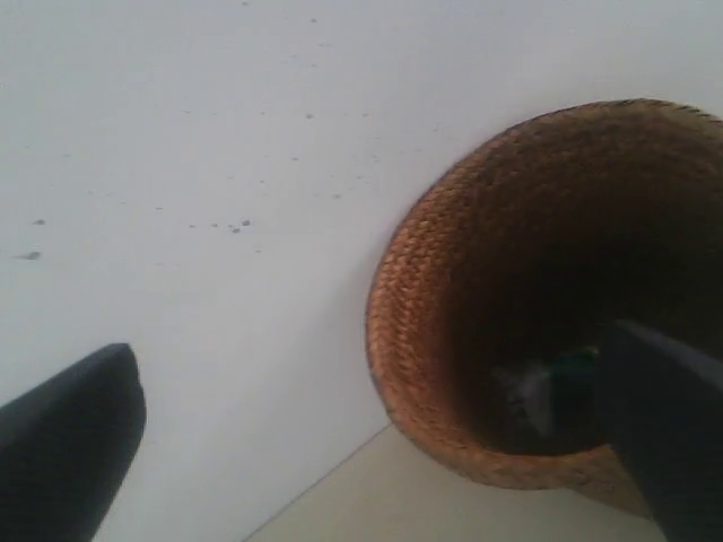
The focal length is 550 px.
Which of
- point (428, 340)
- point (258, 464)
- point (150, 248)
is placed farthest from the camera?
point (258, 464)

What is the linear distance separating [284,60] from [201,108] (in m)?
0.060

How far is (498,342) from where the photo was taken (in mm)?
515

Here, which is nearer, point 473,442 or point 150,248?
point 473,442

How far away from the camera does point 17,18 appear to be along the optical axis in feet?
0.952

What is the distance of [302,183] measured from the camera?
1.342ft

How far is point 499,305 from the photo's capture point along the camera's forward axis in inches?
20.07

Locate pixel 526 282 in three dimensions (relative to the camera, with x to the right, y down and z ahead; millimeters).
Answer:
(154, 34, 512)

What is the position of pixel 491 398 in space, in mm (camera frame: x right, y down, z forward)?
(117, 134, 491)

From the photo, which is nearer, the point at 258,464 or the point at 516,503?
the point at 516,503

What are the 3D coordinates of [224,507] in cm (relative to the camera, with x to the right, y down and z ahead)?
(-14.7, 28.4, 61.0)

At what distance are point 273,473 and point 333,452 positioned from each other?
6.8 cm

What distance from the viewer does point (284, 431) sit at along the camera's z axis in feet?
1.858

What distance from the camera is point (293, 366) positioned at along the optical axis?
51.5 cm

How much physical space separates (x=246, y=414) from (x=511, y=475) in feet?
1.007

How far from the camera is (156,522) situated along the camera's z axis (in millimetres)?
582

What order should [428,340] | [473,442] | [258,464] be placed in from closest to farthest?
[473,442] → [428,340] → [258,464]

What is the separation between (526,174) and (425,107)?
10.4 cm

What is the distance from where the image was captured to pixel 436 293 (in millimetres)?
461

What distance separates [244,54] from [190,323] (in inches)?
8.51

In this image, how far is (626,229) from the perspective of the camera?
0.457 m

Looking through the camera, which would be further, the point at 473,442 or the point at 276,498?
the point at 276,498

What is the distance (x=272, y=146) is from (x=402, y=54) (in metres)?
0.108
